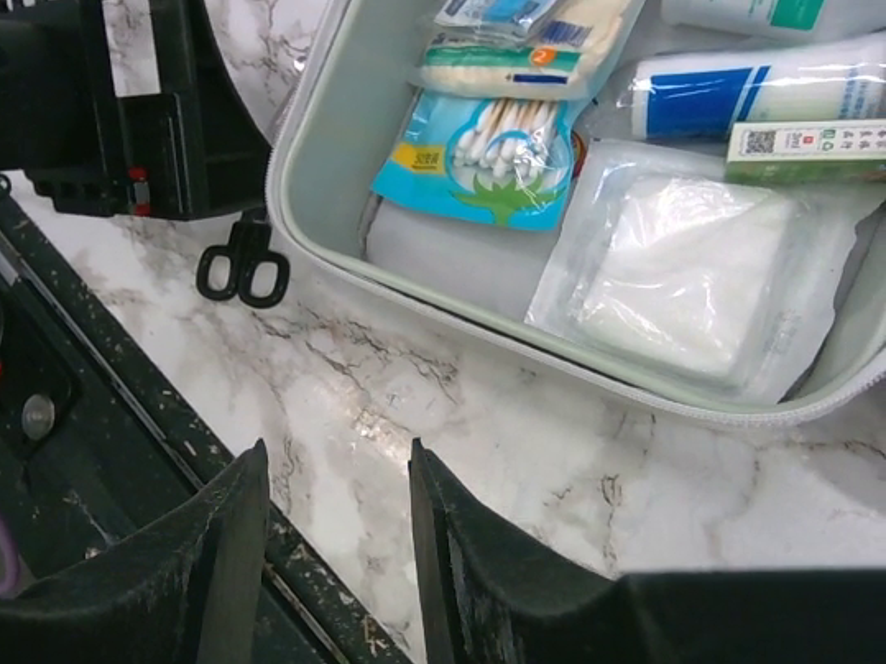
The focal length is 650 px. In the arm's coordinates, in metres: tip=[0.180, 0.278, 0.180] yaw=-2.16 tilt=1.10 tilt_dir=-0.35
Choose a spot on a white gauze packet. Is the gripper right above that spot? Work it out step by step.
White gauze packet: at (697, 276)
Where the gripper would land: (502, 476)
Offset right in the image ~ 0.086 m
Offset up in the image ~ 0.072 m
Image right, in the arm's axes = (cos(yaw), sin(yaw)) = (cos(-2.16), sin(-2.16)) = (-0.556, -0.831)
Image up, in the arm's axes = (-sin(yaw), cos(yaw)) = (0.831, -0.556)
Move = offset right * image right + offset up * image up = 0.086 * (-0.556, -0.831) + 0.072 * (0.831, -0.556) = (0.012, -0.111) m
New position = tip + move = (0.180, 0.278) + (0.012, -0.111) = (0.192, 0.167) m
Distance to move = sqrt(0.012**2 + (-0.111)**2) = 0.112 m
Lined up (within 0.02 m)? 0.112 >= 0.02, so no
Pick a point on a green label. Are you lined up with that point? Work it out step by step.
Green label: at (807, 5)
Where the gripper would land: (502, 476)
Offset right in the image ~ 0.130 m
Offset up in the image ~ 0.162 m
Image right, in the arm's axes = (cos(yaw), sin(yaw)) = (cos(-2.16), sin(-2.16)) = (-0.556, -0.831)
Image up, in the arm's axes = (-sin(yaw), cos(yaw)) = (0.831, -0.556)
Move = offset right * image right + offset up * image up = 0.130 * (-0.556, -0.831) + 0.162 * (0.831, -0.556) = (0.062, -0.198) m
New position = tip + move = (0.180, 0.278) + (0.062, -0.198) = (0.242, 0.080) m
Distance to move = sqrt(0.062**2 + (-0.198)**2) = 0.207 m
Lined up (within 0.02 m)? 0.207 >= 0.02, so no
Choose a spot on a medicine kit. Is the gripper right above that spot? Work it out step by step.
Medicine kit: at (569, 225)
Where the gripper would land: (502, 476)
Offset right in the image ~ 0.039 m
Offset up in the image ~ 0.107 m
Image right, in the arm's axes = (cos(yaw), sin(yaw)) = (cos(-2.16), sin(-2.16)) = (-0.556, -0.831)
Image up, in the arm's axes = (-sin(yaw), cos(yaw)) = (0.831, -0.556)
Move = offset right * image right + offset up * image up = 0.039 * (-0.556, -0.831) + 0.107 * (0.831, -0.556) = (0.067, -0.092) m
New position = tip + move = (0.180, 0.278) + (0.067, -0.092) = (0.247, 0.186) m
Distance to move = sqrt(0.067**2 + (-0.092)**2) = 0.114 m
Lined up (within 0.02 m)? 0.114 >= 0.02, so no
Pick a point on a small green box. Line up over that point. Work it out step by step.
Small green box: at (840, 152)
Where the gripper would land: (502, 476)
Offset right in the image ~ 0.132 m
Offset up in the image ~ 0.104 m
Image right, in the arm's axes = (cos(yaw), sin(yaw)) = (cos(-2.16), sin(-2.16)) = (-0.556, -0.831)
Image up, in the arm's axes = (-sin(yaw), cos(yaw)) = (0.831, -0.556)
Move = offset right * image right + offset up * image up = 0.132 * (-0.556, -0.831) + 0.104 * (0.831, -0.556) = (0.013, -0.168) m
New position = tip + move = (0.180, 0.278) + (0.013, -0.168) = (0.193, 0.110) m
Distance to move = sqrt(0.013**2 + (-0.168)**2) = 0.169 m
Lined up already (within 0.02 m)? 0.169 >= 0.02, so no
